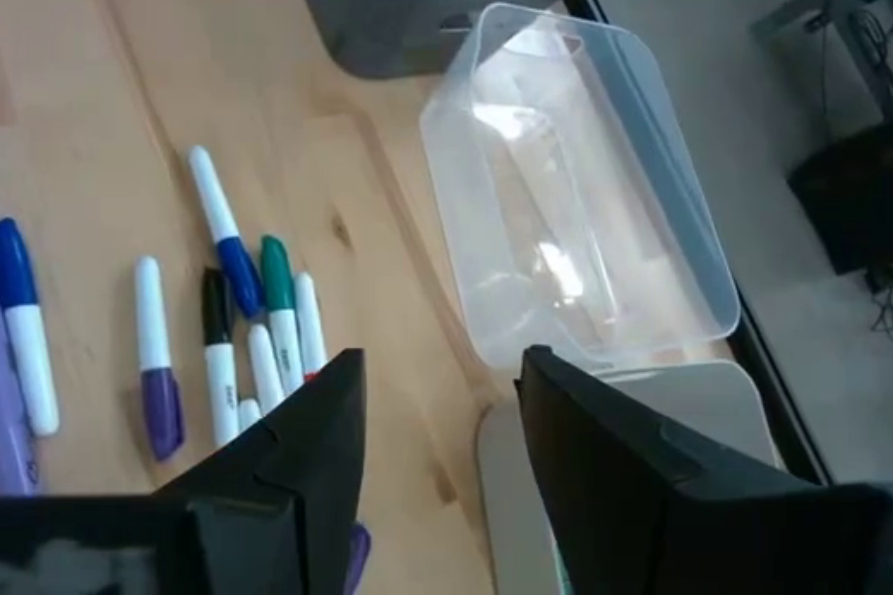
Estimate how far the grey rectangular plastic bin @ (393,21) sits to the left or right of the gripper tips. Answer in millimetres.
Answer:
15 to the left
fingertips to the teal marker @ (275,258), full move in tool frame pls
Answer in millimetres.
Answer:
71 to the left, 27 down, 163 forward
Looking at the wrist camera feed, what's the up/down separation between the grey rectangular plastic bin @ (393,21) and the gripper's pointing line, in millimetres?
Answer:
84 up
